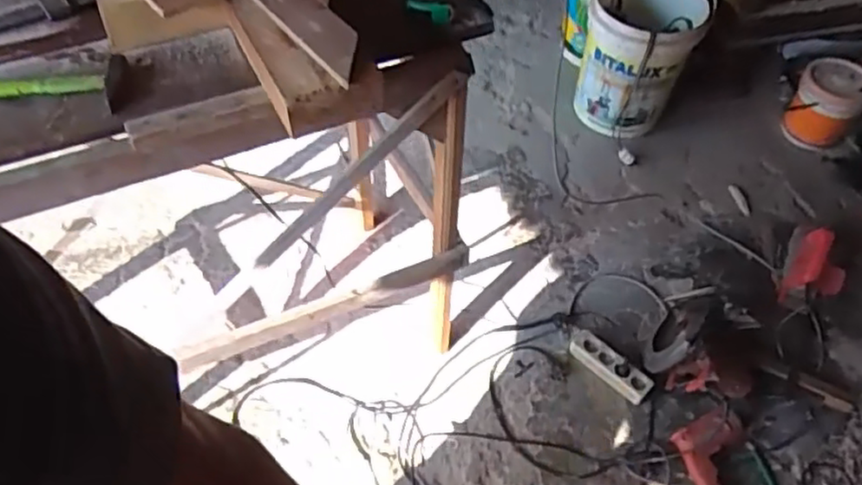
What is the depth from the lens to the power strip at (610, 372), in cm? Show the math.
Edge pixels: (570, 336), (648, 396)
Real span parallel to the image plane ≈ 22.5 cm
Apparent span = sqrt((648 - 570)^2 + (396 - 336)^2) = 98 px
Focal length ≈ 690 px
Distance from the camera = focal length * real span / apparent span = 690 * 22.5 / 98 = 158.4 cm
